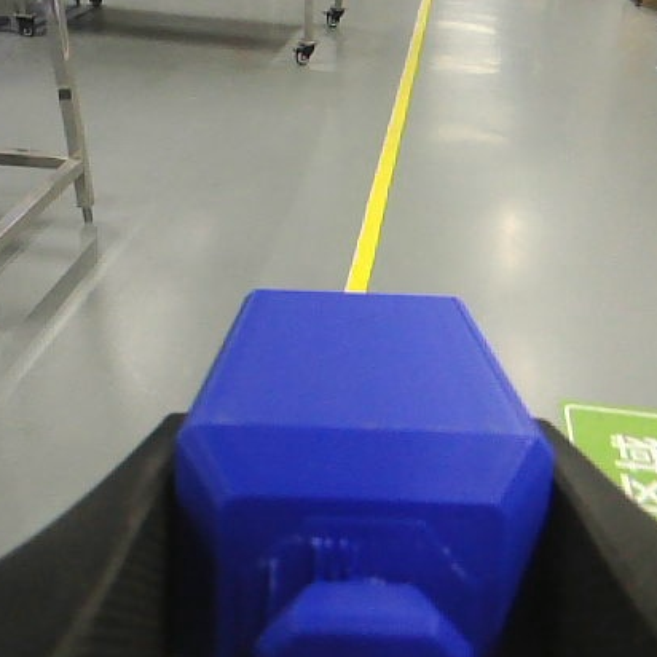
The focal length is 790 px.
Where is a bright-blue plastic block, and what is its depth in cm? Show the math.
Location: (359, 445)
Opposite edges: (177, 487), (549, 487)
Apparent span = 549 - 177 = 372 px
Physical span ~ 4.5 cm
Distance from the camera = focal length * physical span / apparent span = 790 * 4.5 / 372 = 9.6 cm
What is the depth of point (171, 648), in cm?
9.6
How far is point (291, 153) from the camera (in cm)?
277.5
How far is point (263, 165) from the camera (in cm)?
268.4
